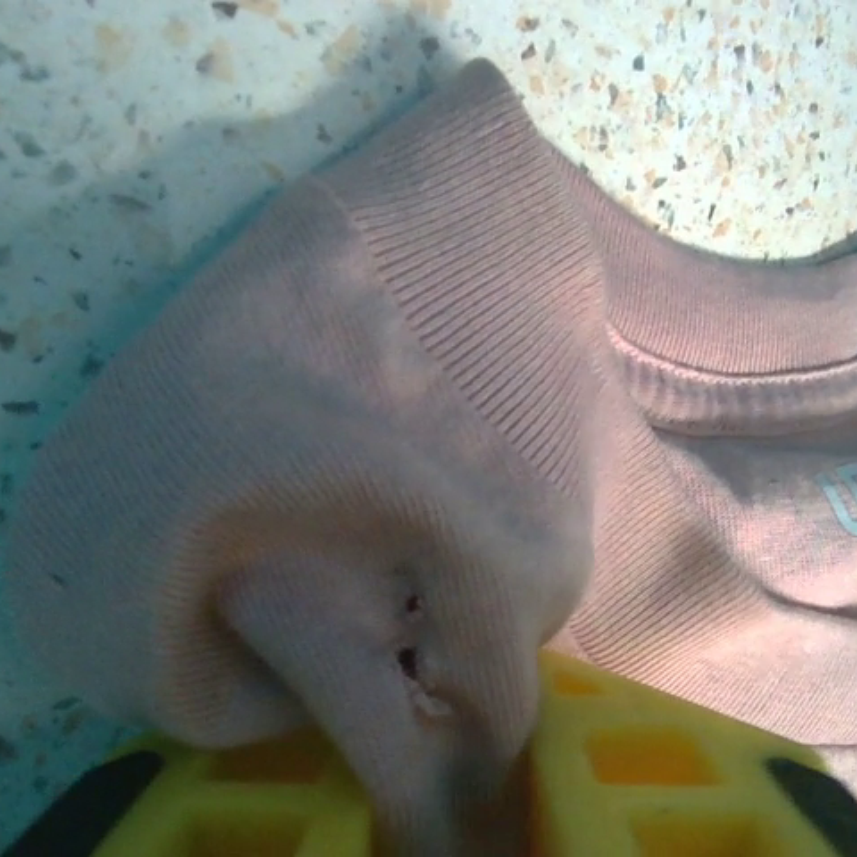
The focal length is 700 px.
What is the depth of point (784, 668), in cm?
10.8
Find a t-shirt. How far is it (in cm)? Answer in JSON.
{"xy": [457, 420], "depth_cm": 7.5}
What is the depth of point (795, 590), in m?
0.106
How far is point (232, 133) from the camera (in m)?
0.071
